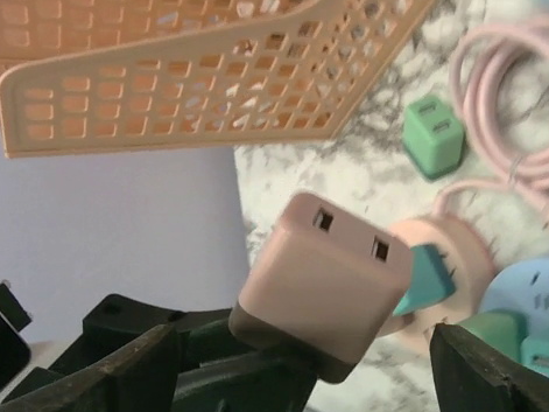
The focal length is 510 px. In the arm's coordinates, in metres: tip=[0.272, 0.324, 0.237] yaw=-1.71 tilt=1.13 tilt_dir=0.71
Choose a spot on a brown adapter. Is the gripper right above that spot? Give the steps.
Brown adapter: pixel (324, 290)
Spot straight below the gripper: (306, 335)
Error right in the picture ≈ 0.010 m
Error up in the picture ≈ 0.017 m
Picture right, in the arm's axes = (cos(yaw), sin(yaw)) = (cos(-1.71), sin(-1.71)) = (-0.139, -0.990)
Picture up, in the arm's axes = (-sin(yaw), cos(yaw)) = (0.990, -0.139)
Move = error right · picture right + error up · picture up = 0.010 · (-0.139, -0.990) + 0.017 · (0.990, -0.139) = (0.015, -0.012) m
Goal = tip + move = (0.272, 0.324) + (0.015, -0.012) = (0.287, 0.312) m
Distance to move = √(0.015² + (-0.012)²) = 0.019 m
Lined up (within 0.02 m)? 0.019 < 0.02, so yes
